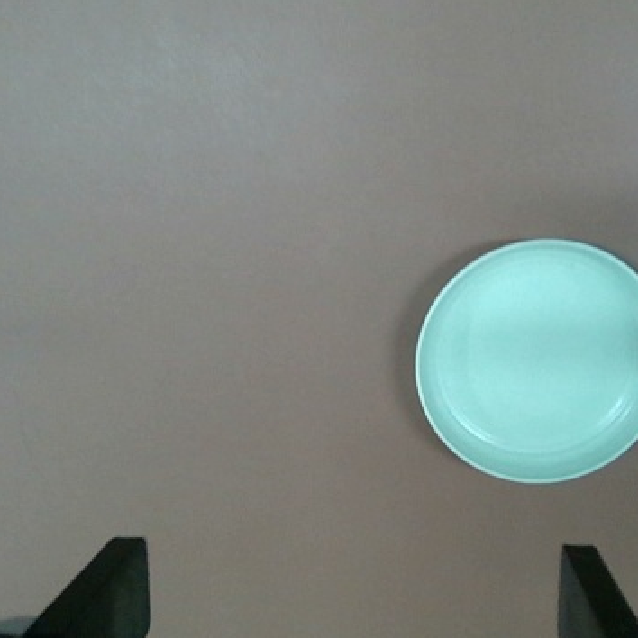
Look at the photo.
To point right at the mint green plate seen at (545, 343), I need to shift 12.6 centimeters right and 0.3 centimeters up.
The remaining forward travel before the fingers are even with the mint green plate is 40.3 centimeters.
